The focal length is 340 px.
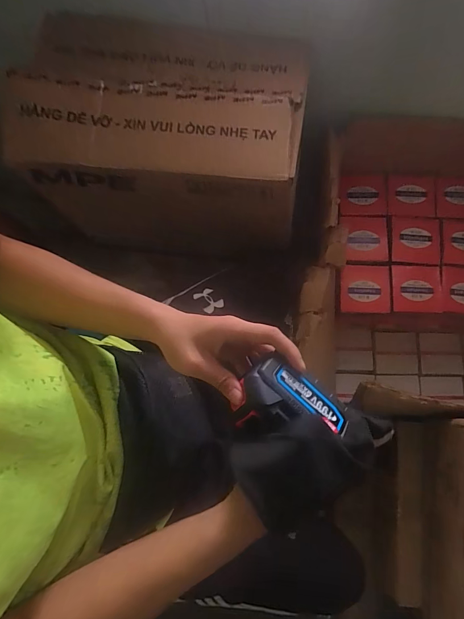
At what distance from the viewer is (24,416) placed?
28.8 cm

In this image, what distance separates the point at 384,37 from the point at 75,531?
87.2 centimetres

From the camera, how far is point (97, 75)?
653 mm

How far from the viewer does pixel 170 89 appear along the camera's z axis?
63.1 centimetres

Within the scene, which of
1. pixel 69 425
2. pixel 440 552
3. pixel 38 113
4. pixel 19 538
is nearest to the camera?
pixel 19 538

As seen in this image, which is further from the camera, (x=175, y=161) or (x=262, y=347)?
(x=175, y=161)

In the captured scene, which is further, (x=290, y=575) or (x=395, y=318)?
(x=395, y=318)

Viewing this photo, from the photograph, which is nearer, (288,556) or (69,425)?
(69,425)

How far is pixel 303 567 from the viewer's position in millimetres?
503

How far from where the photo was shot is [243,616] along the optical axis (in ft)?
3.377

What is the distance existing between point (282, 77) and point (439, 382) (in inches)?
31.20

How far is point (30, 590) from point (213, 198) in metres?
0.586

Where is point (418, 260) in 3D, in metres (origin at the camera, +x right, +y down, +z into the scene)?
(0.459, -0.116, 0.778)

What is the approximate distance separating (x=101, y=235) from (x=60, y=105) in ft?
0.921

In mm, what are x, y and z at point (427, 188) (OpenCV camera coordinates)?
(505, -304, 831)

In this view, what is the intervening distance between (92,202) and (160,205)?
13.5 centimetres

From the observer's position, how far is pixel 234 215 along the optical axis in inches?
27.21

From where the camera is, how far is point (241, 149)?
0.589 metres

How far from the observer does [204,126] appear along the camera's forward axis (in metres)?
0.604

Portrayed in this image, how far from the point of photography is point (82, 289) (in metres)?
0.383

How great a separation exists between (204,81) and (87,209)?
0.333 m

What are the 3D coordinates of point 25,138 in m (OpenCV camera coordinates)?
(-0.317, -0.266, 0.641)

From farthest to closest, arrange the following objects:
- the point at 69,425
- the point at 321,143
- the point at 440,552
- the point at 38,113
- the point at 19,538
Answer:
the point at 321,143
the point at 38,113
the point at 440,552
the point at 69,425
the point at 19,538
